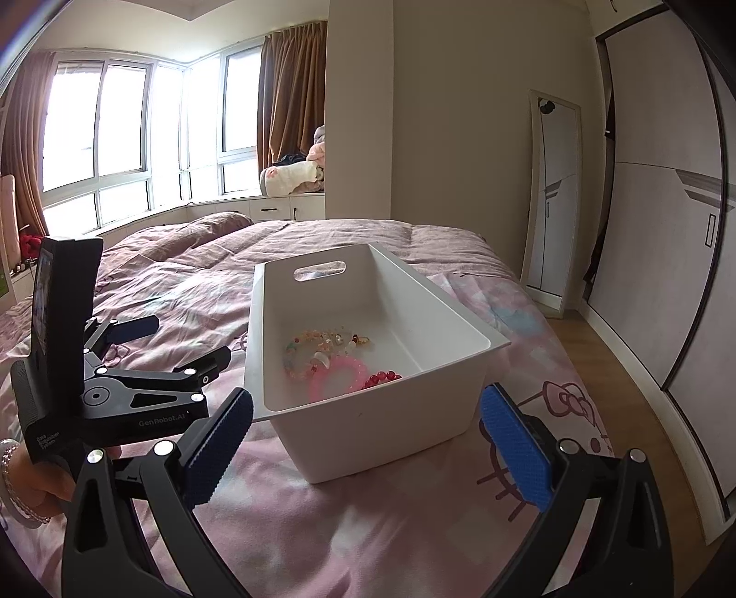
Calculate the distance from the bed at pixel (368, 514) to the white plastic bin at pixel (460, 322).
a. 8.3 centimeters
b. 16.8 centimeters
b.

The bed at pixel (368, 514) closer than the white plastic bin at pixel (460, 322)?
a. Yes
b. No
a.

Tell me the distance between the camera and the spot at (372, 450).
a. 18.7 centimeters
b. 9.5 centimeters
a.

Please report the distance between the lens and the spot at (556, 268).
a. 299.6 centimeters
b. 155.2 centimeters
b.

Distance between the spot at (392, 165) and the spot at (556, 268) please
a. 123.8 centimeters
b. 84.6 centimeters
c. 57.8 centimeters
a.

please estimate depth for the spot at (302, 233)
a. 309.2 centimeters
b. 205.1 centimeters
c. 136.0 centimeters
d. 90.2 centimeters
d.

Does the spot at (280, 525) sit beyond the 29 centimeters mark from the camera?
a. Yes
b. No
b.

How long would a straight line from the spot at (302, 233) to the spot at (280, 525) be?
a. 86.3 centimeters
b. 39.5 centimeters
a.

